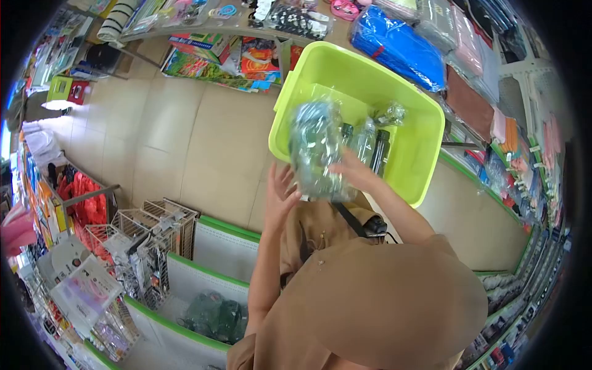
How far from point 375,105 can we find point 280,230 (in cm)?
71.1

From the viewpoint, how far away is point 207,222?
119.2cm

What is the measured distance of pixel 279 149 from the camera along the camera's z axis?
1.661ft

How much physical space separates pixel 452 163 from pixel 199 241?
6.099 ft

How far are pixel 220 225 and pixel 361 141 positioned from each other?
1046 mm

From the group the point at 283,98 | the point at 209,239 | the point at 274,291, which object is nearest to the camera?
the point at 274,291

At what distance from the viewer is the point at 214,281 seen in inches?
32.70

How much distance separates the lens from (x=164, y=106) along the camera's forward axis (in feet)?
3.914

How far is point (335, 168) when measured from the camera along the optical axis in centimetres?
34.8

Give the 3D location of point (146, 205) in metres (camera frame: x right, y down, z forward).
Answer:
(-1.016, 0.145, 1.075)

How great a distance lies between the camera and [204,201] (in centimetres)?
128.2

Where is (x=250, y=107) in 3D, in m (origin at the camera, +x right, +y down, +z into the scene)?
(-0.250, -0.527, 1.182)

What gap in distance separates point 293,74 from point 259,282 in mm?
529

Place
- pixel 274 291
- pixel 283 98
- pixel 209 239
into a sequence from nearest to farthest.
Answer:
pixel 274 291
pixel 283 98
pixel 209 239

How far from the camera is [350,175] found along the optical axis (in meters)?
0.353

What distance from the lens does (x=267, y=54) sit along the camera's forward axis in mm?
932

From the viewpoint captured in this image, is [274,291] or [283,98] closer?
[274,291]

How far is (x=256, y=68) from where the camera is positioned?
93.1cm

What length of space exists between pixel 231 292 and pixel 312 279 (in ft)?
2.507

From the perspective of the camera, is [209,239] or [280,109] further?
[209,239]

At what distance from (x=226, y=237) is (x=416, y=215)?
113.7 centimetres

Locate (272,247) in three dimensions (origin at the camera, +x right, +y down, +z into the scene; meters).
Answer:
(-0.031, 0.126, 0.376)
